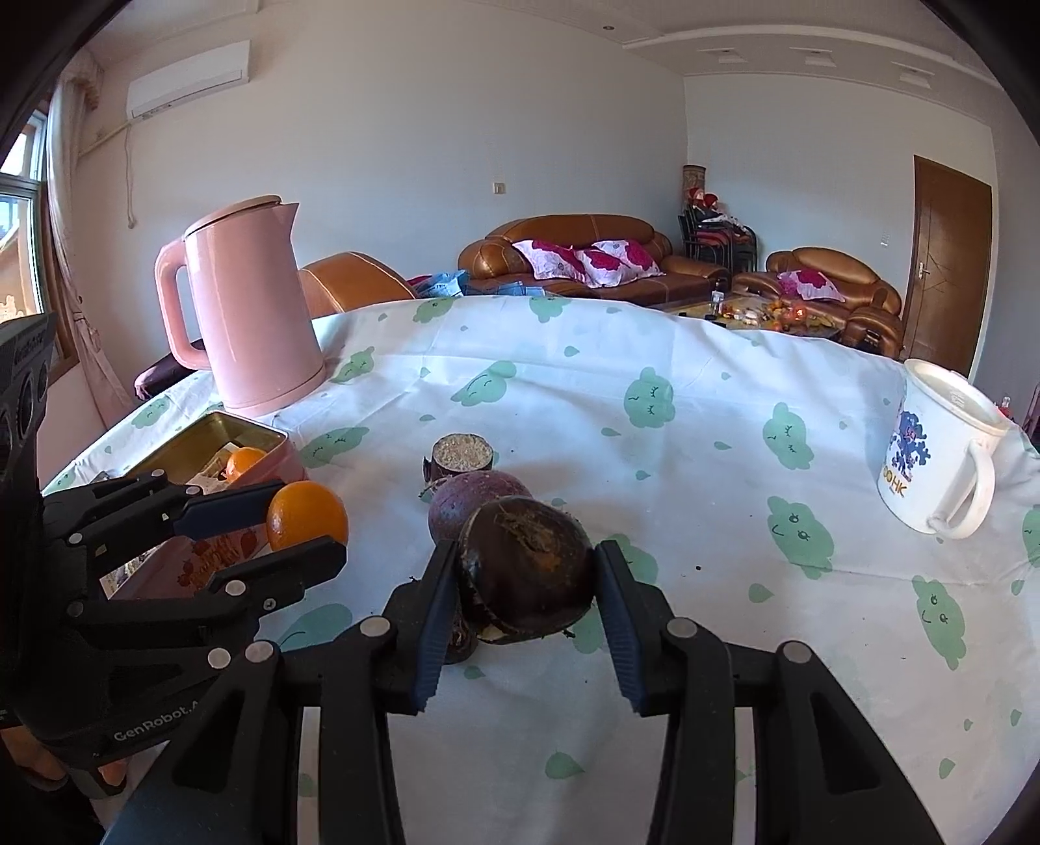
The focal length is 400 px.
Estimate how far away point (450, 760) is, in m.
0.112
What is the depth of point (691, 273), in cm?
288.4
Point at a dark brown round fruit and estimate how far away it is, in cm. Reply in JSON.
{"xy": [525, 558], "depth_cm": 10.3}
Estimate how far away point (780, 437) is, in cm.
27.2
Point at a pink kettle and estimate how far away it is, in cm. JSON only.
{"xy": [261, 353], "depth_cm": 34.1}
